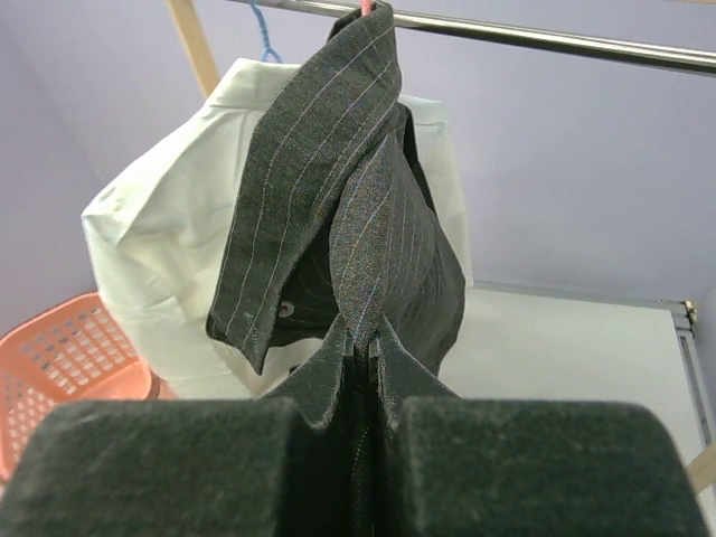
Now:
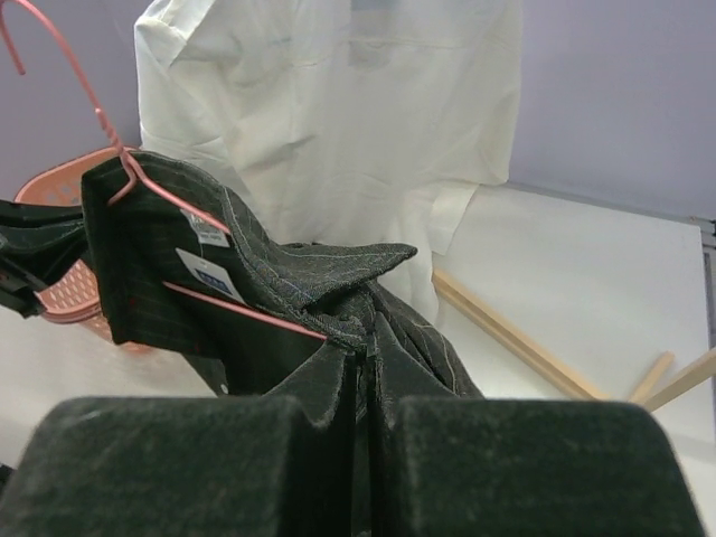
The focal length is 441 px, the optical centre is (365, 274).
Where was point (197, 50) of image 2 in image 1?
[144, 226]
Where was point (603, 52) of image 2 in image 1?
[540, 164]
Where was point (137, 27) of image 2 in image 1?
[85, 216]
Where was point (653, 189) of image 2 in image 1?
[618, 277]
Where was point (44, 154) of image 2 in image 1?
[25, 302]
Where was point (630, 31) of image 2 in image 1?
[559, 146]
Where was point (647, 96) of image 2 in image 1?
[589, 198]
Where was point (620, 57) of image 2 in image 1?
[556, 167]
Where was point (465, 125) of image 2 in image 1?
hidden
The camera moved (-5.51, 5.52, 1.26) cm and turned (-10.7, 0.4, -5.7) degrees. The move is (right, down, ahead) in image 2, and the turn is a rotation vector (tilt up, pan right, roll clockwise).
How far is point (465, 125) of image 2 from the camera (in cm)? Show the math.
Same point in image 1: hidden, so can't triangulate
Depth by eye ≈ 60.3 cm
